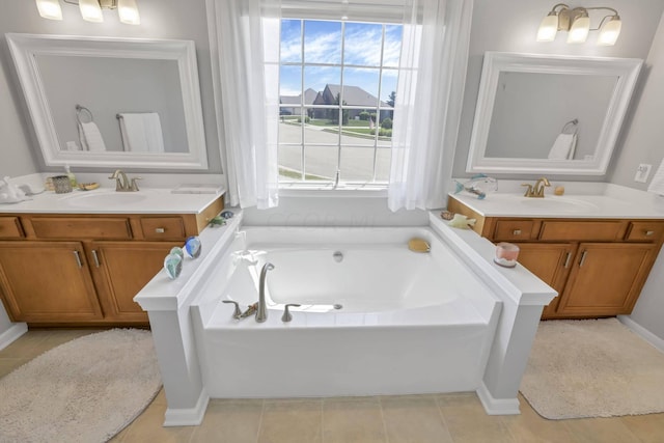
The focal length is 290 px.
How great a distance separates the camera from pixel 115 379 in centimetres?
163

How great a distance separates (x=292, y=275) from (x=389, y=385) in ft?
3.19

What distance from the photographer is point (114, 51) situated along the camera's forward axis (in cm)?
187

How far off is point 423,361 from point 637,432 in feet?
3.45

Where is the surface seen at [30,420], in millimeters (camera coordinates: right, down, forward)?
(-1440, 952, 1409)

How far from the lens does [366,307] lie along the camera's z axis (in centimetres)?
212

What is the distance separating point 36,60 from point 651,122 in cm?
410

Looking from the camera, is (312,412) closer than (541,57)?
Yes

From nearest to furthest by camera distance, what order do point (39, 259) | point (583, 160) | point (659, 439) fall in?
point (659, 439)
point (39, 259)
point (583, 160)

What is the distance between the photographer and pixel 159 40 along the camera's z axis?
6.05ft

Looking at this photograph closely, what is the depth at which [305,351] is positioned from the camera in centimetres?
141

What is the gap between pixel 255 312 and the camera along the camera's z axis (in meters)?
1.42

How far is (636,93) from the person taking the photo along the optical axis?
2117mm

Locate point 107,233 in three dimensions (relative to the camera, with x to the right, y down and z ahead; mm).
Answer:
(-1339, 74, 1758)

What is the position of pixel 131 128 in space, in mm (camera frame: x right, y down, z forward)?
(-1392, -647, 2045)

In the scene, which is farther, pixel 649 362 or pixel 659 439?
pixel 649 362

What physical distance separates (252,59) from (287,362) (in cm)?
173

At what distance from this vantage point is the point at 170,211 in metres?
1.73

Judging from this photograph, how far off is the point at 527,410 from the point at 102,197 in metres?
2.84

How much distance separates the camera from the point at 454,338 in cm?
142

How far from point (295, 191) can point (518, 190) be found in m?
1.73

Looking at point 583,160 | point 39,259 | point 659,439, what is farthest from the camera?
point 583,160

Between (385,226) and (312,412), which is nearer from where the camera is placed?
(312,412)
